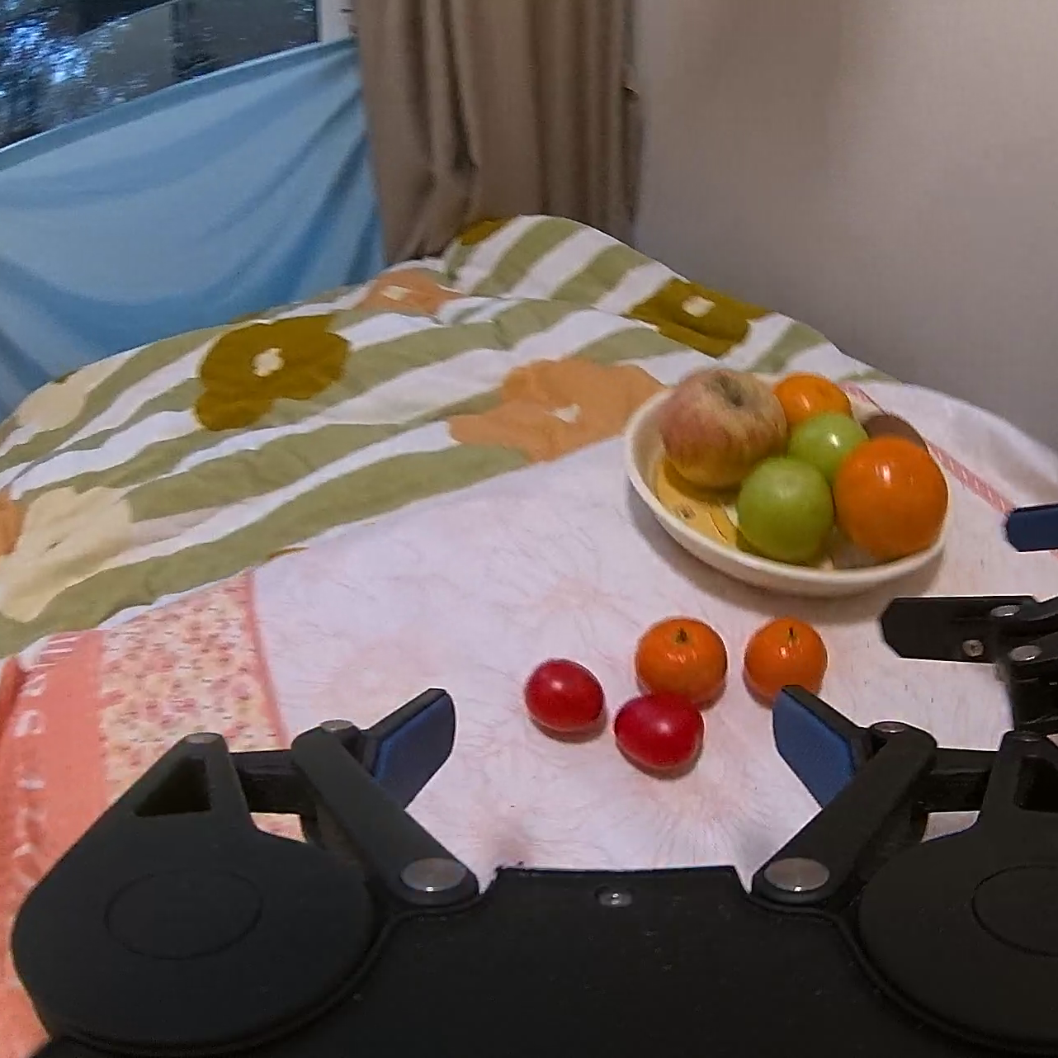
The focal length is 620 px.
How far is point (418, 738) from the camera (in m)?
0.122
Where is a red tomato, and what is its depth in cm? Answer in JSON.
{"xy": [564, 698], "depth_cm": 23.9}
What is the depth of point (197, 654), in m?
0.267
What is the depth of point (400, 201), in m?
1.089
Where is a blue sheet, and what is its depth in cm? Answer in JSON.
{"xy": [211, 199], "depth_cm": 95.3}
